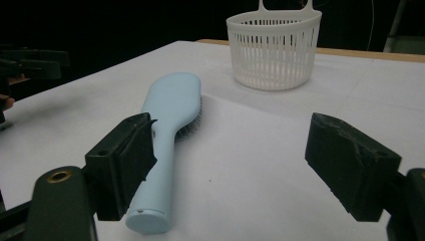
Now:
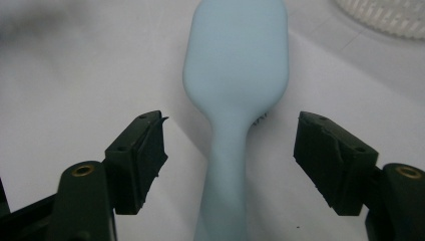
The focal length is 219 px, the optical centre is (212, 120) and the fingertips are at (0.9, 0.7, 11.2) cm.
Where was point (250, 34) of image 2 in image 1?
[178, 90]
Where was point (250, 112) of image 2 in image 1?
[176, 121]
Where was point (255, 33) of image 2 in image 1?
[181, 89]
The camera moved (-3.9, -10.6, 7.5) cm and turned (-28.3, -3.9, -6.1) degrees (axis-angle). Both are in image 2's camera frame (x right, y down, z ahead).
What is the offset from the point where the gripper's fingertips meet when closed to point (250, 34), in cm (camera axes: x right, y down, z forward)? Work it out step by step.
Same point in image 1: (178, 90)
Lens distortion: small
Corrected for the turn = (178, 90) rotated by (28.3, 3.9, 6.1) degrees = (198, -42)
Disparity in y = -42 - 34 = -76 px
Pixels from centre = -42 - 120 = -162 px
Depth = (focal length · move down - pixels from centre · move ahead) / disparity = (219 · (-10.6) - (-162) · 7.5) / (-76) = (-2321.4 - (-1215)) / (-76) = -1106.4 / (-76) = 14.6 cm
Right of the camera = (x - centre x) · depth / focal length = (250 - 212) · 14.6 / 219 = 2.5 cm
Down from the camera = (y - centre y) · depth / focal length = (34 - 120) · 14.6 / 219 = -5.7 cm
Offset = (right, down, depth) - fingertips = (2.5, -5.7, 14.6) - (0.9, 0.7, 11.2) = (1.6, -6.4, 3.4) cm
Between the fingers? no
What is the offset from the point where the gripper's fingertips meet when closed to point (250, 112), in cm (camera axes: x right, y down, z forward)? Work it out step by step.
Same point in image 1: (176, 121)
Lens distortion: small
Corrected for the turn = (176, 121) rotated by (28.3, 3.9, 6.1) degrees = (194, 0)
Disparity in y = 0 - 112 = -112 px
Pixels from centre = 0 - 120 = -120 px
Depth = (focal length · move down - pixels from centre · move ahead) / disparity = (219 · (-10.6) - (-120) · 7.5) / (-112) = (-2321.4 - (-900)) / (-112) = -1421.4 / (-112) = 12.7 cm
Right of the camera = (x - centre x) · depth / focal length = (250 - 212) · 12.7 / 219 = 2.2 cm
Down from the camera = (y - centre y) · depth / focal length = (112 - 120) · 12.7 / 219 = -0.5 cm
Offset = (right, down, depth) - fingertips = (2.2, -0.5, 12.7) - (0.9, 0.7, 11.2) = (1.3, -1.2, 1.5) cm
Between the fingers? no
